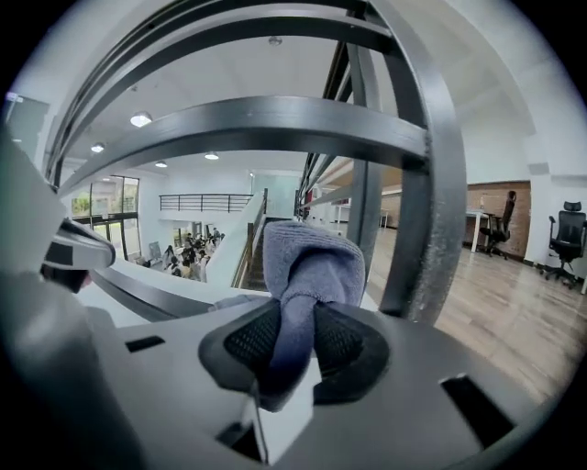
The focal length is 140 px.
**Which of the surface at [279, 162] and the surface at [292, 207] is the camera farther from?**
the surface at [292, 207]

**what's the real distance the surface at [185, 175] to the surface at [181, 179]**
0.37 m

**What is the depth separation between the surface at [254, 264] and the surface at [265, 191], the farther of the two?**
1.74 m

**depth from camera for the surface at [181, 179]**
6.21 m

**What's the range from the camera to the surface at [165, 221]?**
6.88 m

